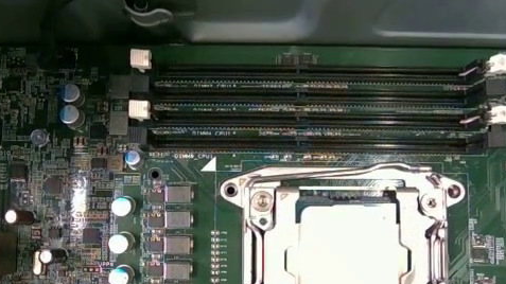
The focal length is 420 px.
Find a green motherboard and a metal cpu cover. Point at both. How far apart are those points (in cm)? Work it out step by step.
Green motherboard: at (64, 173), depth ≈ 17.7 cm
Metal cpu cover: at (345, 244), depth ≈ 16.7 cm
Offset in the image plane ≈ 11.9 cm
Depth offset = 17.7 - 16.7 = 1.0 cm
Straight-line distance = sqrt(offset in the image plane^2 + depth offset^2) = sqrt(11.9^2 + 1.0^2) = 11.9 cm
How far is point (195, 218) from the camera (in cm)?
17.6
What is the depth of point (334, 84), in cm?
17.8
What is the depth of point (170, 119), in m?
0.17
